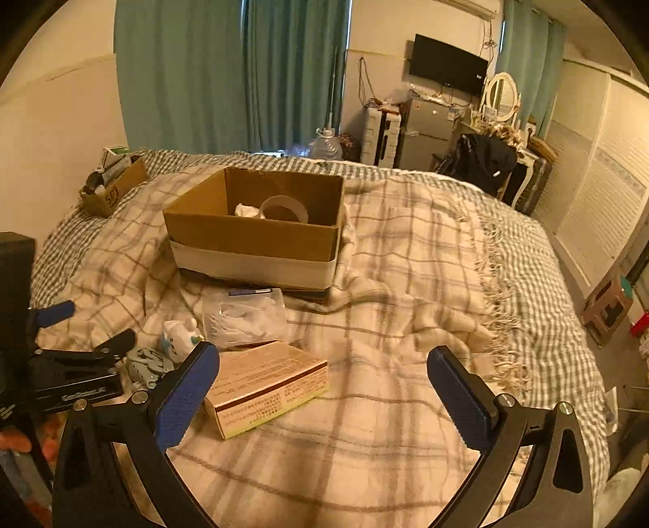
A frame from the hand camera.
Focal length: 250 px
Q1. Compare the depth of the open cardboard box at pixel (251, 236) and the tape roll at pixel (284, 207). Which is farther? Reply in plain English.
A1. In this photo, of the open cardboard box at pixel (251, 236) and the tape roll at pixel (284, 207), the more distant one is the tape roll.

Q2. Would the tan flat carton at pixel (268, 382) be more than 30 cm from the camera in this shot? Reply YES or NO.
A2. NO

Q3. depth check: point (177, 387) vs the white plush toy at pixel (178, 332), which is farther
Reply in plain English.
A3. In this photo, of point (177, 387) and the white plush toy at pixel (178, 332), the more distant one is the white plush toy at pixel (178, 332).

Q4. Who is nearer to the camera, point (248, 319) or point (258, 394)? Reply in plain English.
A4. Between point (248, 319) and point (258, 394), the lens is nearest to point (258, 394).

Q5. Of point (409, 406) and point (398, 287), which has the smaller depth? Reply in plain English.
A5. Between point (409, 406) and point (398, 287), the one that comes first in depth is point (409, 406).

